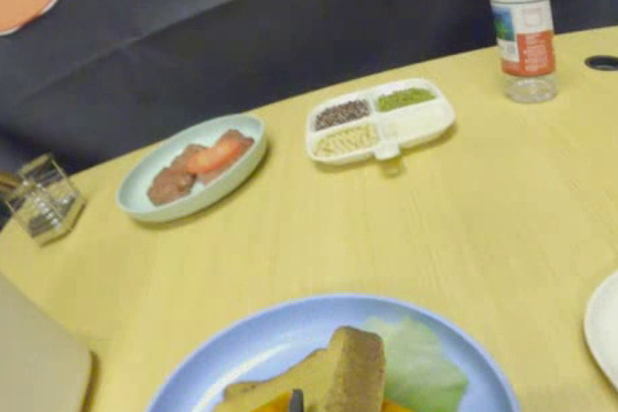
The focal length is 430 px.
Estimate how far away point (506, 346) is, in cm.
21.6
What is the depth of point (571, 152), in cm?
35.4
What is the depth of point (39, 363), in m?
0.218
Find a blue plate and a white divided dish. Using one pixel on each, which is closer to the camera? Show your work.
Blue plate: pixel (264, 344), depth ≈ 24.4 cm
White divided dish: pixel (384, 132), depth ≈ 44.2 cm
Comparison: 24.4 < 44.2
Closer to the camera: blue plate
